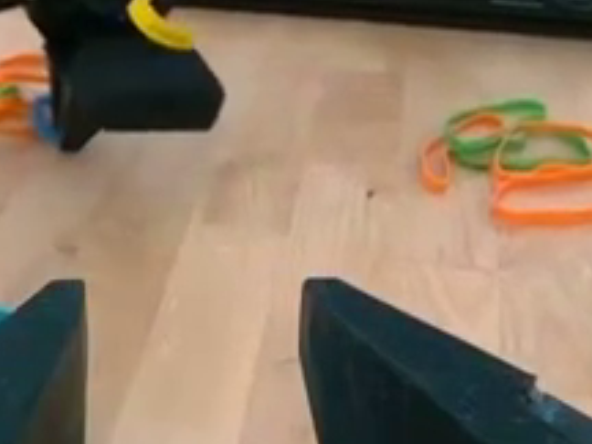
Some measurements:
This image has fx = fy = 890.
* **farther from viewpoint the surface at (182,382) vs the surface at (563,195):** The surface at (563,195)
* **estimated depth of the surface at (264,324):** 381 mm
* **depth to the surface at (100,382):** 347 mm
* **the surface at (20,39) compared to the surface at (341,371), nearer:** The surface at (341,371)
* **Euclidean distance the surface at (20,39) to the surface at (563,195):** 342 mm
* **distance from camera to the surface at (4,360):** 77 mm
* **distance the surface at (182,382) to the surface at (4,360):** 280 mm
